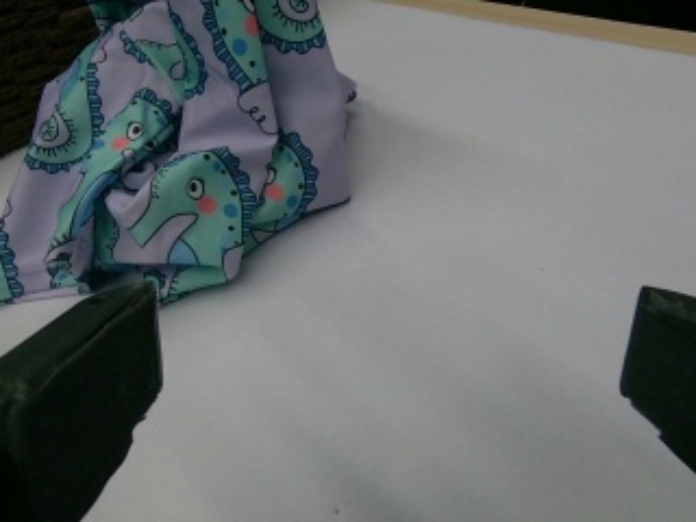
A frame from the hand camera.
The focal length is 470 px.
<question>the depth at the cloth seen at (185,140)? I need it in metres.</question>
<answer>0.224 m</answer>
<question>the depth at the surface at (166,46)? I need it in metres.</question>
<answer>0.221 m</answer>
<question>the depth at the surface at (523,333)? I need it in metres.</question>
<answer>0.193 m</answer>
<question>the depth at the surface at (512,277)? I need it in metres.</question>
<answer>0.215 m</answer>
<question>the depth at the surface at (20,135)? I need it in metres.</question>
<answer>0.349 m</answer>
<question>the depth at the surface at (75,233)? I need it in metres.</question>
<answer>0.220 m</answer>
